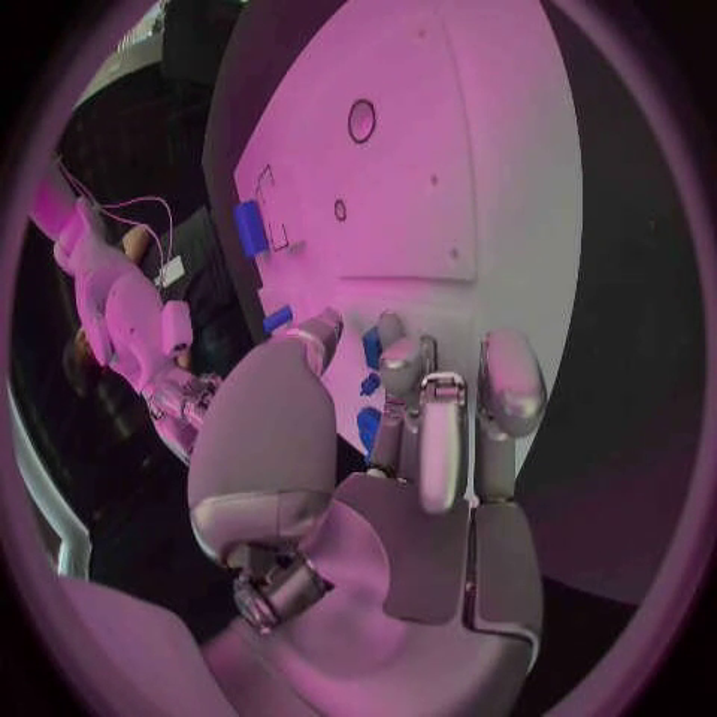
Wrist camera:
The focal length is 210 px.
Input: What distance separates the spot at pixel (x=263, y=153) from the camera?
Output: about 6.2 in
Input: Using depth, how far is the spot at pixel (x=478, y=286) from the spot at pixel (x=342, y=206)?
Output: about 3.7 in
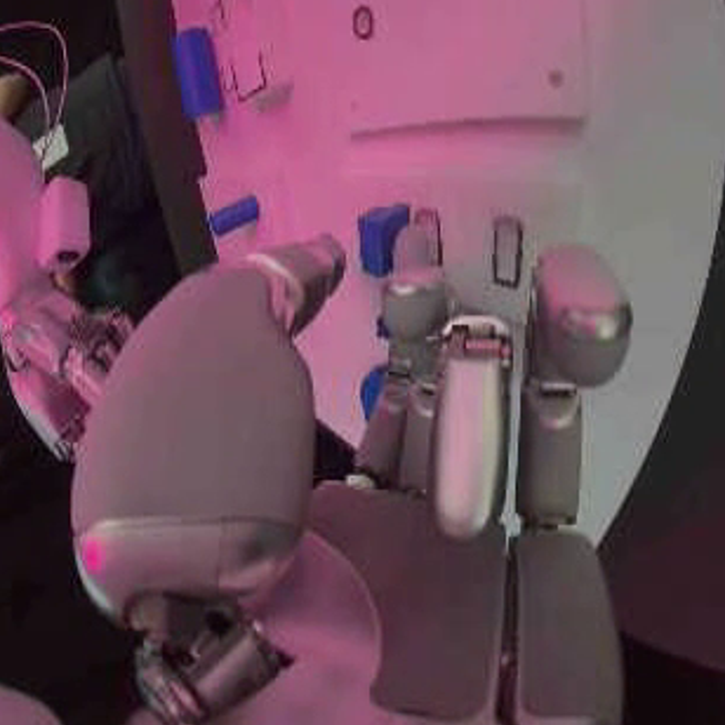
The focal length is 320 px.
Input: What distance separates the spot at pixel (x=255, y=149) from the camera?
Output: about 7.6 in
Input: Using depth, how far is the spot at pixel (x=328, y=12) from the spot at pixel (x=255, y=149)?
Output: about 4.2 in
